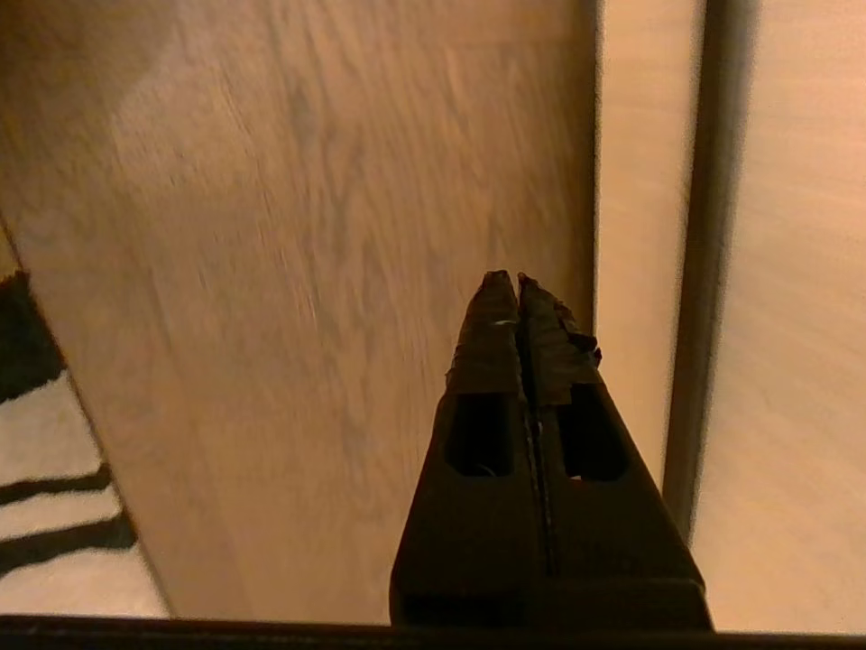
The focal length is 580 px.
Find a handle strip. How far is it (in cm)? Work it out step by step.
Position in the image: (696, 270)
Opposite edges: (682, 269), (725, 273)
Span in the image = sqrt((725 - 682)**2 + (273 - 269)**2) = 43 px
Actual span ~ 2.4 cm
Depth = focal length * actual span / span in the image = 580 * 2.4 / 43 = 32.4 cm
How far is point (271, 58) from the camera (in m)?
0.450
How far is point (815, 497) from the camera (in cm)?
25.7
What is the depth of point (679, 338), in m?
0.334
